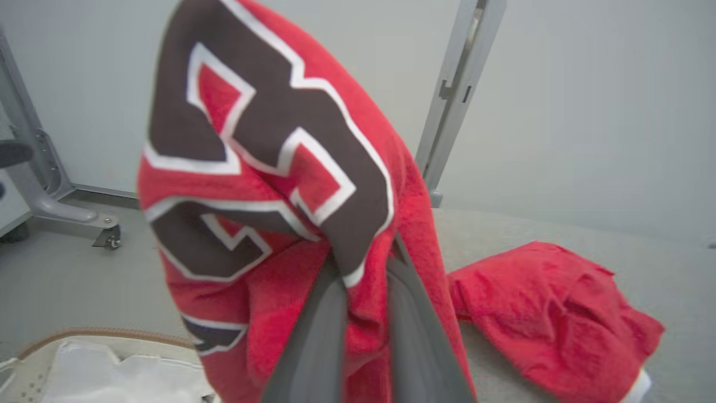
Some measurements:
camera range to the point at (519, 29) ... 52cm
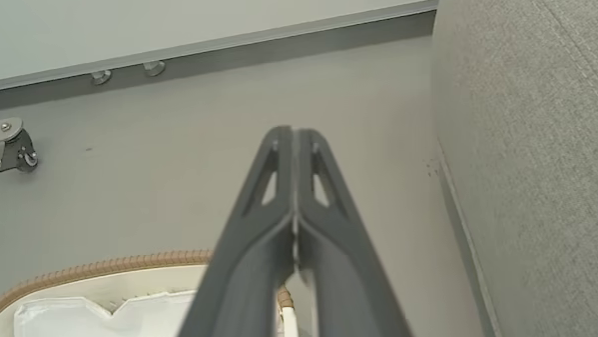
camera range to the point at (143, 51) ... 81cm
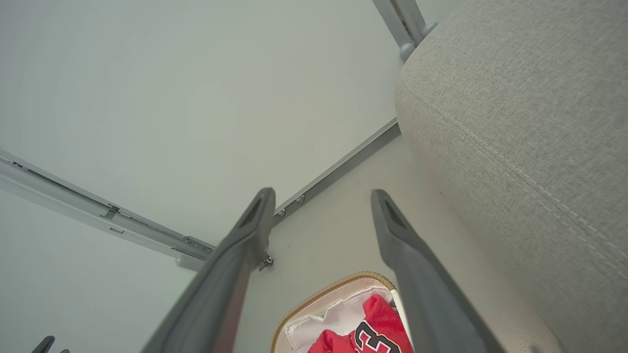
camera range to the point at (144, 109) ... 64cm
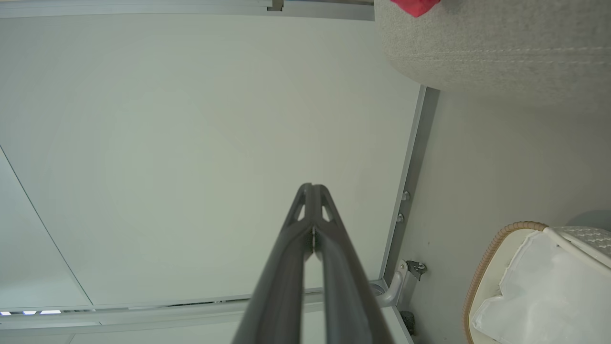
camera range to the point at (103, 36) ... 53cm
